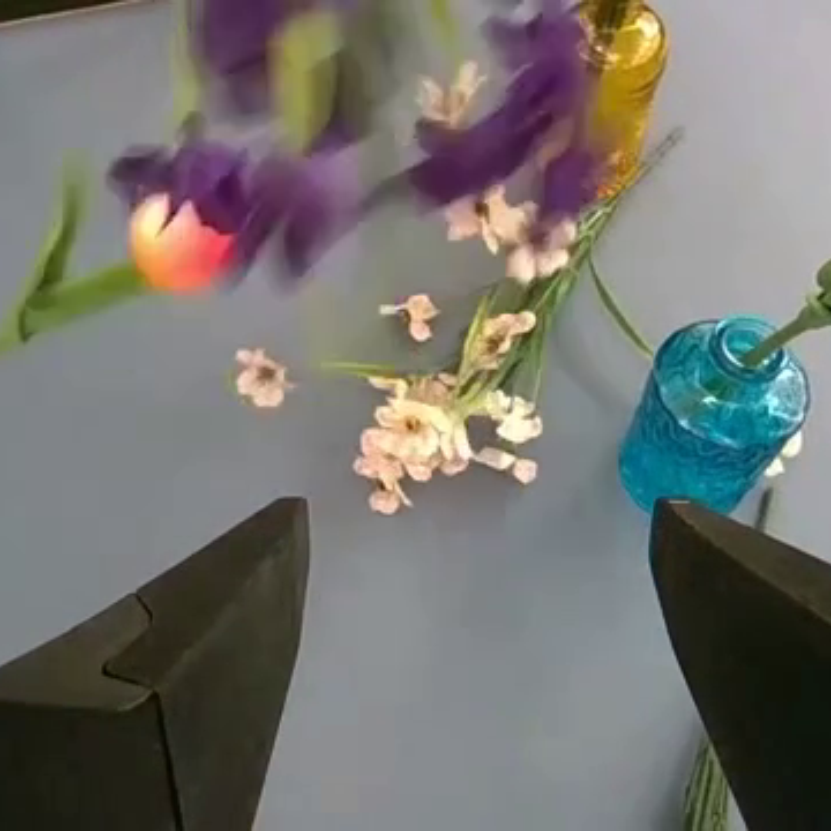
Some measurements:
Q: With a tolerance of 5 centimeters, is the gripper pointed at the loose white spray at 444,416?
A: No
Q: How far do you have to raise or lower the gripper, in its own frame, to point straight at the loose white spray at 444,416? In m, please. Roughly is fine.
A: Go 0.07 meters down.
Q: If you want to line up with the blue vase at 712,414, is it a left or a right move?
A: Right, that's it.
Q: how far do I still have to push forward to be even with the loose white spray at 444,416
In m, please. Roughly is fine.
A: It's 0.24 meters.
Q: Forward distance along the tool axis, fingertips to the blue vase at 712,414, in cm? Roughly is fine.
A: 18 centimeters along the approach axis.
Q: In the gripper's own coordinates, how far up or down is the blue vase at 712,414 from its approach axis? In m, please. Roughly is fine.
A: Move 0.05 meters down.
